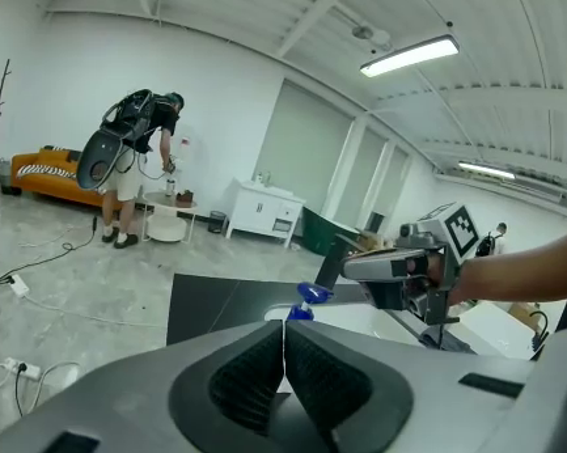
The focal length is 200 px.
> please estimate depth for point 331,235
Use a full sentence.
Relative to the camera, point 331,235 sits at a depth of 3.2 meters.
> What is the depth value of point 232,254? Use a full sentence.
The image puts point 232,254 at a depth of 2.3 meters.
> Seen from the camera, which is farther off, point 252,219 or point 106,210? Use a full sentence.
Of the two, point 252,219 and point 106,210, the farther is point 252,219.
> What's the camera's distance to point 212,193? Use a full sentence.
The image puts point 212,193 at a depth of 2.9 meters.
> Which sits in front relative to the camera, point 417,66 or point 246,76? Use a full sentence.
Weighing point 417,66 against point 246,76 for camera distance, the nearer is point 417,66.
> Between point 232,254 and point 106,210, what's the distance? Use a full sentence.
The estimated distance from point 106,210 to point 232,254 is 1.4 meters.
